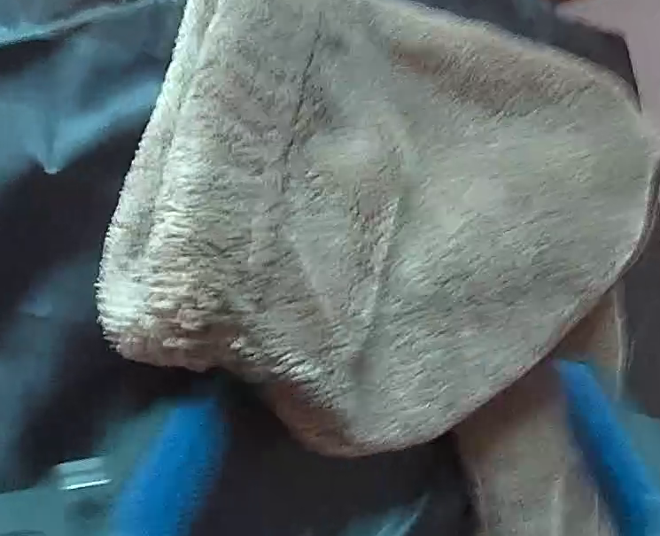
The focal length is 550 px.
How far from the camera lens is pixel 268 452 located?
0.415ft

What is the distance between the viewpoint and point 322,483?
0.136 meters

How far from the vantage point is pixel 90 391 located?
4.11 inches

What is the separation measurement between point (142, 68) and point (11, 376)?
0.248 feet

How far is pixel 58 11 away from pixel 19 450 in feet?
0.313

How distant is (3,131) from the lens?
0.315ft

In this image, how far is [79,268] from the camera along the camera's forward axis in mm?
107

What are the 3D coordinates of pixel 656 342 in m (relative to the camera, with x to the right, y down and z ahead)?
(0.265, 0.066, 0.387)

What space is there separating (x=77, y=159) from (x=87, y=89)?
0.056ft

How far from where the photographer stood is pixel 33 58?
0.101 meters

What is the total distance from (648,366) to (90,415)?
0.400 metres

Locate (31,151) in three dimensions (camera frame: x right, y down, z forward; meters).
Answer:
(-0.063, -0.023, 0.100)

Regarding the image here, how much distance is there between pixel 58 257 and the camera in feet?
0.341

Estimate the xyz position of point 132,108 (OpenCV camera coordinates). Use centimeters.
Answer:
(-4.7, -3.6, 11.6)

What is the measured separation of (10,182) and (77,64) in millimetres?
32

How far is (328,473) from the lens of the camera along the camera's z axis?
13.8cm

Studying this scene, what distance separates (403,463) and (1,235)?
0.126 meters

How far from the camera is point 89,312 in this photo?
0.350ft
